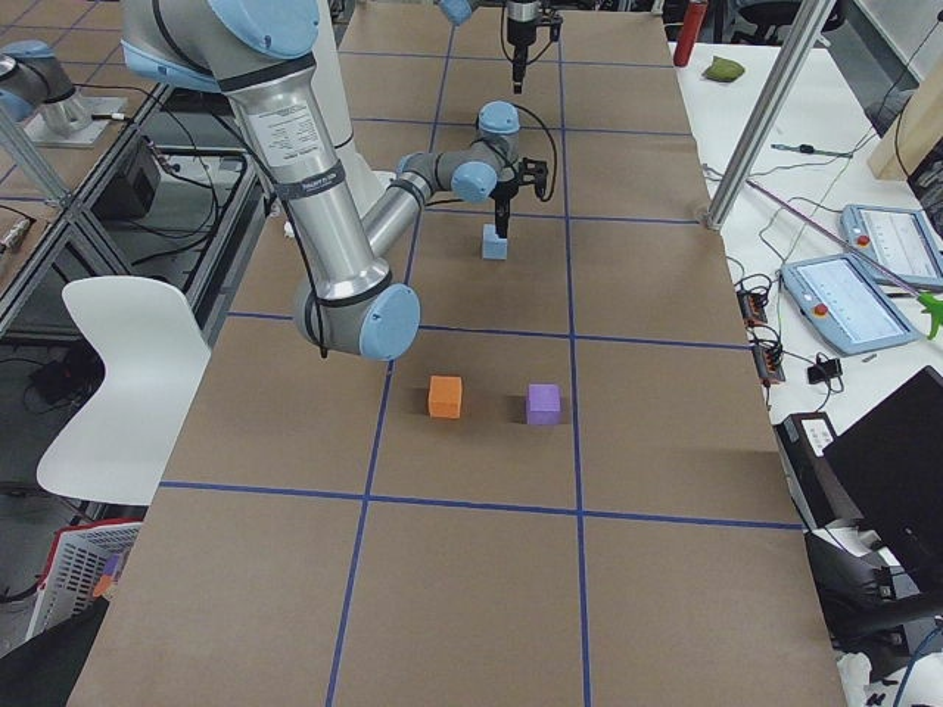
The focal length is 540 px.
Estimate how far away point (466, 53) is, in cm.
195.0
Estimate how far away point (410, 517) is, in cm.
99.6
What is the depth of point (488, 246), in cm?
134.2
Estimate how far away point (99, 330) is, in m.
1.507
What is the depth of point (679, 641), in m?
0.880
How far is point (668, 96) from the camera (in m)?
1.794
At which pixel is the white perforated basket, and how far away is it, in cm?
(86, 558), 166.3 cm
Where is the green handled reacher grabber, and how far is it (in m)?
(933, 305), 1.308 m
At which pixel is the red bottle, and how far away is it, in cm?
(691, 27), 198.7 cm
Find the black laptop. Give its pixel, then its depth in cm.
(890, 460), 86.4 cm
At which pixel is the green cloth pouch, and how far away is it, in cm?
(721, 69), 204.1 cm
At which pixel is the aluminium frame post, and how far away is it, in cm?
(771, 114), 115.7 cm
